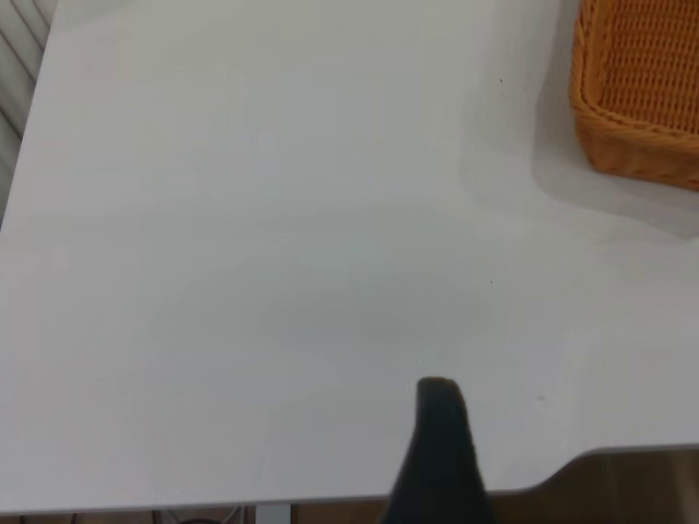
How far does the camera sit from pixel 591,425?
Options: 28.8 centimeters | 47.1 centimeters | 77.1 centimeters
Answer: 47.1 centimeters
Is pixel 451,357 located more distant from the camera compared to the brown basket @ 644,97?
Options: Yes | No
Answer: No
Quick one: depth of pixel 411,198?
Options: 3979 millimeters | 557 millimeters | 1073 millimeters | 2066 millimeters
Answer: 557 millimeters
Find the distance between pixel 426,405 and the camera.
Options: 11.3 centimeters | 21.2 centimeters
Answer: 11.3 centimeters
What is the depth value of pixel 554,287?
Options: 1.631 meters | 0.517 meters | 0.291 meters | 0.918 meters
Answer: 0.517 meters
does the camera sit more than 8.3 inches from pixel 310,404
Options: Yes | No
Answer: Yes
